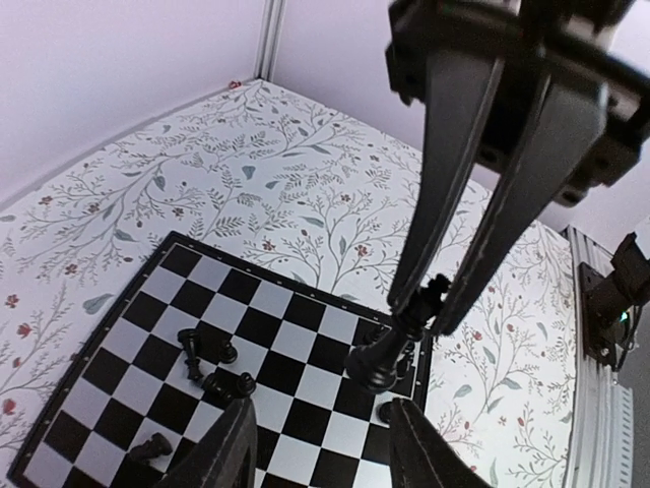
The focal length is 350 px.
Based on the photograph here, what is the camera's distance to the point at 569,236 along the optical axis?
0.554m

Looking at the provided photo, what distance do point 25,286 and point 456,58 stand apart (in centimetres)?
39.0

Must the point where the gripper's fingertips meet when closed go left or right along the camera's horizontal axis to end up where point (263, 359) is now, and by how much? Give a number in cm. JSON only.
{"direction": "left", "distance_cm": 4.7}

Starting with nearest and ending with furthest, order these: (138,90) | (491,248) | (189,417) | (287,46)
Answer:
(491,248), (189,417), (138,90), (287,46)

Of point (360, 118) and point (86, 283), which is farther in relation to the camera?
point (360, 118)

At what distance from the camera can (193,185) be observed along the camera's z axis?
40.8 centimetres

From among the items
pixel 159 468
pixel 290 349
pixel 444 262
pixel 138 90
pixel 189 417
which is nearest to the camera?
pixel 159 468

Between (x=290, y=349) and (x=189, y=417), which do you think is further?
(x=290, y=349)

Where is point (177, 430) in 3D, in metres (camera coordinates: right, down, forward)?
(-0.104, 0.137, 0.208)

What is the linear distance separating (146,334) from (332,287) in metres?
0.186

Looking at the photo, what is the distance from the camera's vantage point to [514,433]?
0.272 meters

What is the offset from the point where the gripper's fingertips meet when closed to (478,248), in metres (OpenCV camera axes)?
(0.042, -0.049, -0.006)

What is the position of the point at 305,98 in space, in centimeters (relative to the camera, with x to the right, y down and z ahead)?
(-3.4, -28.0, 65.2)

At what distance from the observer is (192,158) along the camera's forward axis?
1.458 feet

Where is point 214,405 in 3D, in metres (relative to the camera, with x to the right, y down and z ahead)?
(-0.080, 0.123, 0.229)

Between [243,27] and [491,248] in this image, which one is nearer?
[491,248]

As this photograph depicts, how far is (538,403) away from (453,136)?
35.7 cm

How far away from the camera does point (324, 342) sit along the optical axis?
0.947ft

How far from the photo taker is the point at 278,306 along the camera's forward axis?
30.3 cm

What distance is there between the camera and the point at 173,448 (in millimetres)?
198

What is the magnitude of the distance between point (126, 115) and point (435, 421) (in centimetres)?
58.0

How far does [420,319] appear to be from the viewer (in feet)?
0.326

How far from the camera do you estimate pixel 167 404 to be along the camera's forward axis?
0.220 m

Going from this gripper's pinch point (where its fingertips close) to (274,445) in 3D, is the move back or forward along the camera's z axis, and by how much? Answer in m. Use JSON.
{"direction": "forward", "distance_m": 0.125}

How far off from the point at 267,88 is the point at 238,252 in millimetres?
431

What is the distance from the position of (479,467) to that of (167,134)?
569mm

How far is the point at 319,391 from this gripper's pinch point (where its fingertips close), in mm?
176
